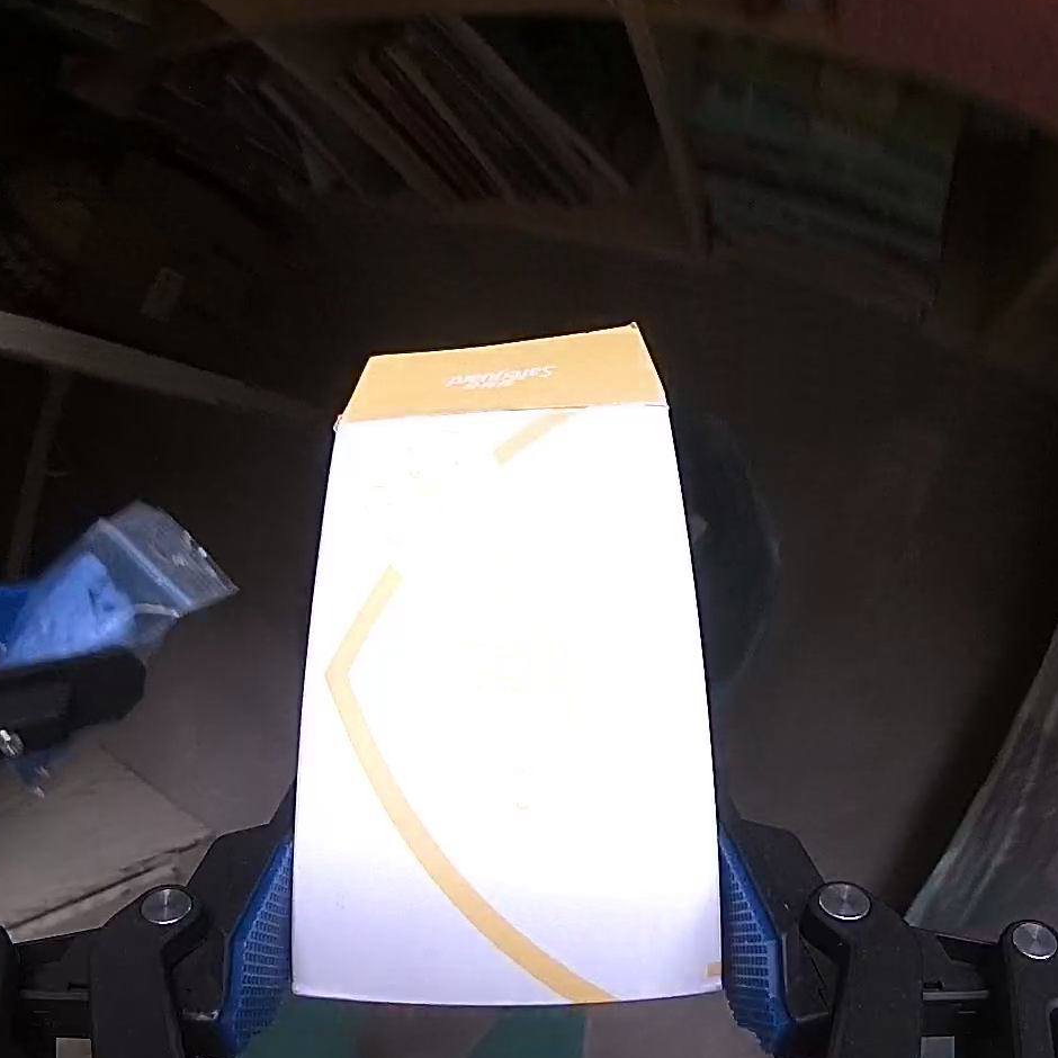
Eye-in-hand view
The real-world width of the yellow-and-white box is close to 2.2 inches.
